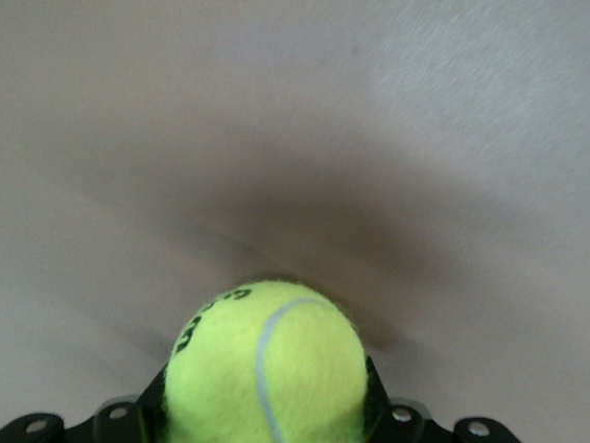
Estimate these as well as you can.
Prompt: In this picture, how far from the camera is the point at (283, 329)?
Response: 4.4 in

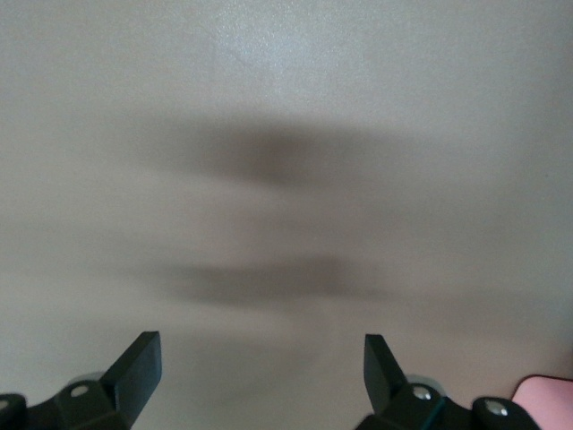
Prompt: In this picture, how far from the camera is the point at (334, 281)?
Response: 9.1 in

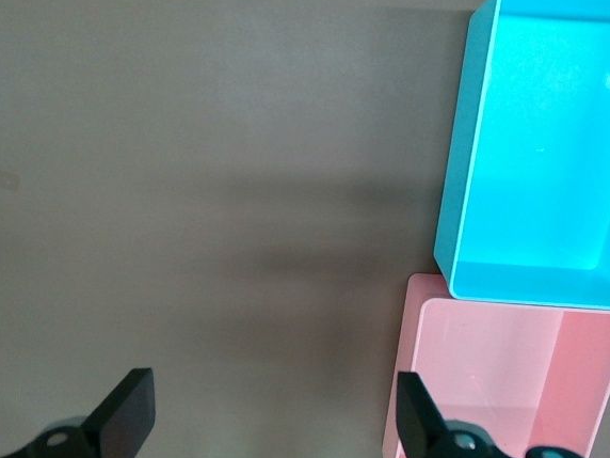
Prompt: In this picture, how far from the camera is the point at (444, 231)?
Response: 19.7 in

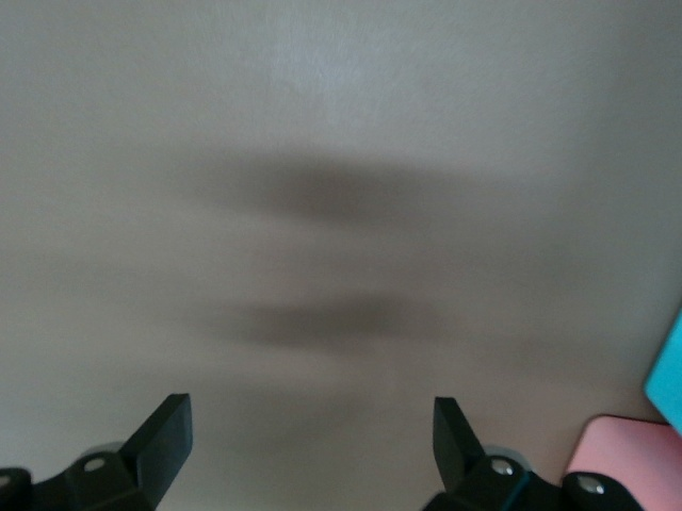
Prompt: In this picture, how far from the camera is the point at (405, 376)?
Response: 11.2 in

